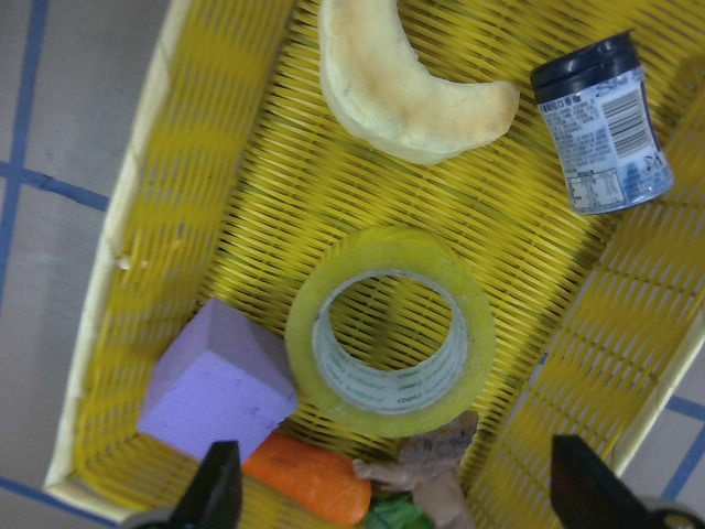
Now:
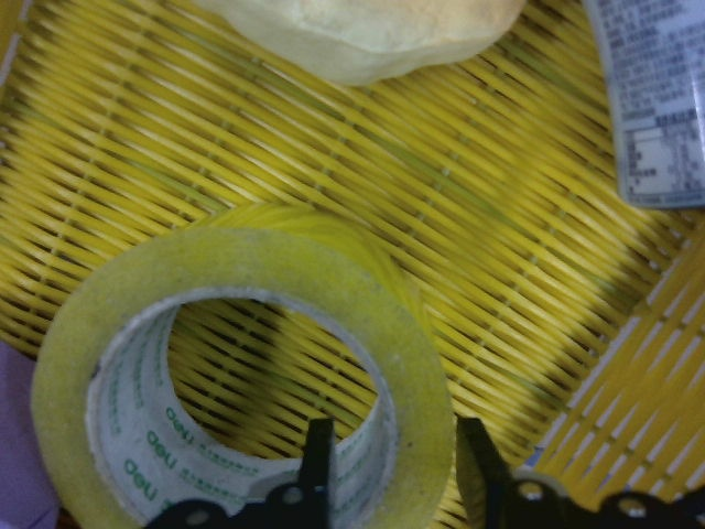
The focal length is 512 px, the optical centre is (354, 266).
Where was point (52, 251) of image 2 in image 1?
[263, 262]
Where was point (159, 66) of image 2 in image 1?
[320, 158]
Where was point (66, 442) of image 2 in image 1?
[303, 354]
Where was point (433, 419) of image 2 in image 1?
[484, 326]
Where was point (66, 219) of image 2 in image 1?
[271, 244]
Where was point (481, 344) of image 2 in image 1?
[507, 293]
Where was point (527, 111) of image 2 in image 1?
[521, 163]
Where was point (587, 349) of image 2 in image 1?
[569, 291]
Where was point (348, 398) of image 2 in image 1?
[433, 331]
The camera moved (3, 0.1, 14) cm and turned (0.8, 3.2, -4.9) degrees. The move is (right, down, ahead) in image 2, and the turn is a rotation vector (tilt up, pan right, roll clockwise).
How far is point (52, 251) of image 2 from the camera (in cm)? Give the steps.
Match in image 1: (263, 262)
Lens distortion: small
With the camera's turn undone = (263, 262) rotated by (-0.8, -3.2, 4.9) degrees = (234, 260)
Parallax in x = 234 - 52 = 182 px
Pixels from centre = 234 - 354 = -120 px
Depth = (focal length * move right - pixels from centre * move ahead) / parallax = (512 * 3 - (-120) * 14) / 182 = (1536 - (-1680)) / 182 = 3216 / 182 = 17.7 cm
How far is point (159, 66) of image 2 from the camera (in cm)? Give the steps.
Match in image 1: (320, 158)
Lens distortion: small
With the camera's turn undone = (320, 158) rotated by (-0.8, -3.2, 4.9) degrees = (300, 161)
Parallax in x = 300 - 159 = 141 px
Pixels from centre = 300 - 354 = -54 px
Depth = (focal length * move right - pixels from centre * move ahead) / parallax = (512 * 3 - (-54) * 14) / 141 = (1536 - (-756)) / 141 = 2292 / 141 = 16.3 cm
